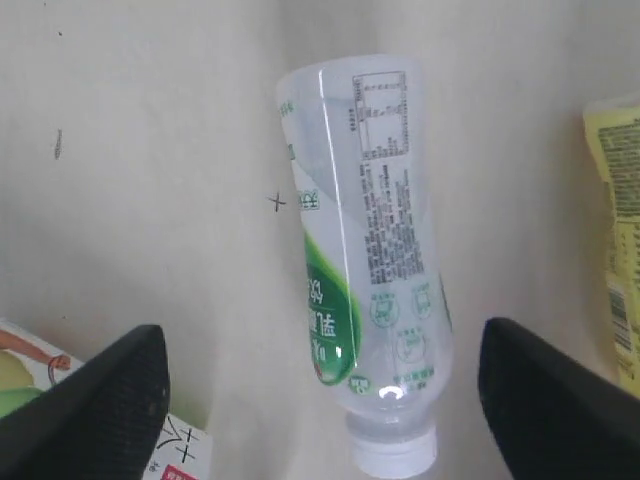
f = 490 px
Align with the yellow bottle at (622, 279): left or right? right
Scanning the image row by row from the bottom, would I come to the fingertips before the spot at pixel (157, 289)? yes
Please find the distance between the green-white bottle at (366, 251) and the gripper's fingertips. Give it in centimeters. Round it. 7 centimeters
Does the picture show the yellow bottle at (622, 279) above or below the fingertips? above
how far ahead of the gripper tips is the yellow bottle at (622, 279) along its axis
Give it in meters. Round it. 0.12 meters
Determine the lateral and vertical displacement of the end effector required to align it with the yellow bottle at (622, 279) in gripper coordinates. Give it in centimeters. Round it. right 15 centimeters, down 4 centimeters
